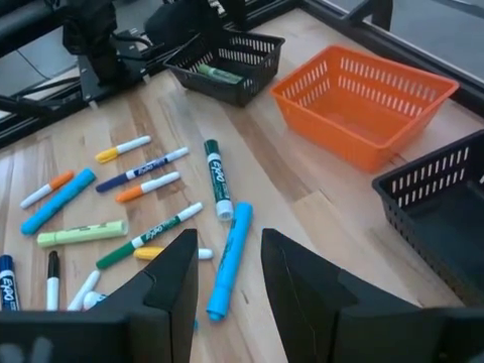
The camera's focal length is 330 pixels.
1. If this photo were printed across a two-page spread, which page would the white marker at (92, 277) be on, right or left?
Left
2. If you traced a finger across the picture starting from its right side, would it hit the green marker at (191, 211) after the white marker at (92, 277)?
No
